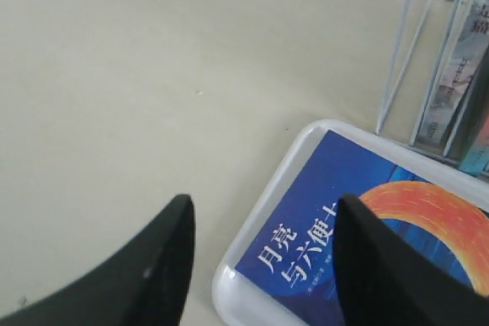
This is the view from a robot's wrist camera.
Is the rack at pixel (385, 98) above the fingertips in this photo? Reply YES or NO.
YES
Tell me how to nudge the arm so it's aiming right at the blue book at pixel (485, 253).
Right: 6.4 inches, down: 5.2 inches
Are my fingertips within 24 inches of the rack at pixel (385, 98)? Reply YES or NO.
YES
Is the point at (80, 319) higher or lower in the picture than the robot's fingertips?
Lower
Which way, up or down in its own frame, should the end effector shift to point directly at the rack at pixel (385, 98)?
Down
